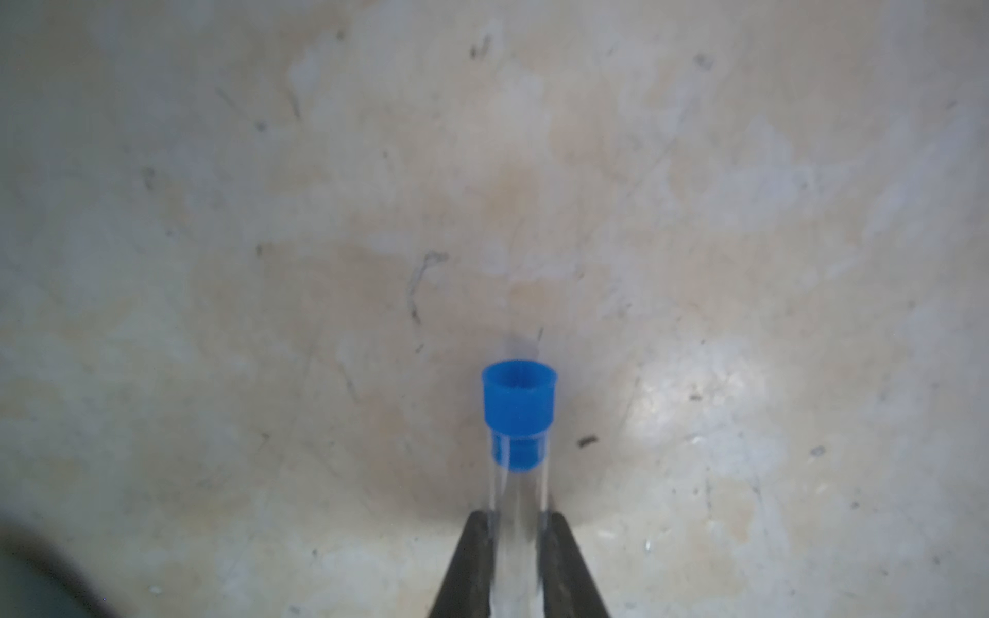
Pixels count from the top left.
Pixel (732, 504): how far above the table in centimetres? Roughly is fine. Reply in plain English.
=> It's 0 centimeters up.
